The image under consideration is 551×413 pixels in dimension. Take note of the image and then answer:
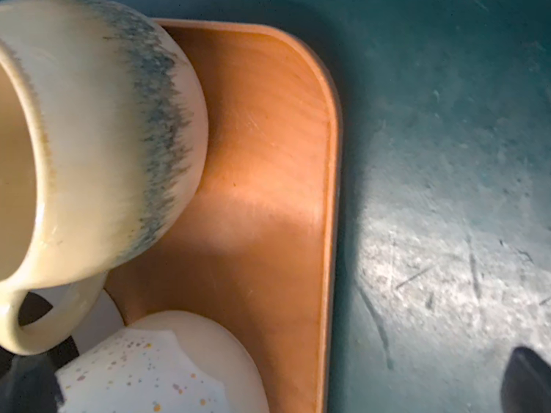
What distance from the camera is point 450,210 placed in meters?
0.176

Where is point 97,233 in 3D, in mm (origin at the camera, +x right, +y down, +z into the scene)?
(-57, 7, 163)

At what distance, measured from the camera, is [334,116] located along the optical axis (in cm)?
17.8

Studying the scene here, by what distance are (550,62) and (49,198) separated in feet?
0.508

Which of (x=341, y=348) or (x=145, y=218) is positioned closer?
(x=145, y=218)

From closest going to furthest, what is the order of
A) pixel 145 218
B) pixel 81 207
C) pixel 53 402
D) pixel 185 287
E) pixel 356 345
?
pixel 53 402 < pixel 81 207 < pixel 145 218 < pixel 356 345 < pixel 185 287

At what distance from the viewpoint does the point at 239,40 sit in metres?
0.198

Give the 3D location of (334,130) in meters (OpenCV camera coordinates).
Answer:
(0.022, -0.027, 0.180)

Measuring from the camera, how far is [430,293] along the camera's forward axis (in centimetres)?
18.8

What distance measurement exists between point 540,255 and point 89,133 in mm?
146

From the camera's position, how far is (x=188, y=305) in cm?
25.3

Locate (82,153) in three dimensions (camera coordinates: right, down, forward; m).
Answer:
(-0.058, -0.016, 0.147)

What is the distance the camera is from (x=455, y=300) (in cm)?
18.4

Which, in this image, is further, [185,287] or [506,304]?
[185,287]

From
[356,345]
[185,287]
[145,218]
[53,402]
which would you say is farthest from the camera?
[185,287]

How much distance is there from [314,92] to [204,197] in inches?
2.94

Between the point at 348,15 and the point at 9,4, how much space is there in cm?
11.9

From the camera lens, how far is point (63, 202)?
0.149 metres

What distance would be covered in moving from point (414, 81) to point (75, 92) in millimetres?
112

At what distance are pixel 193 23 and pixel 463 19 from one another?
0.352ft

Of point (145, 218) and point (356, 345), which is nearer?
point (145, 218)

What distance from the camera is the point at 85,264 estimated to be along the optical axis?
172mm

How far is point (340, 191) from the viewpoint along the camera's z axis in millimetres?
196
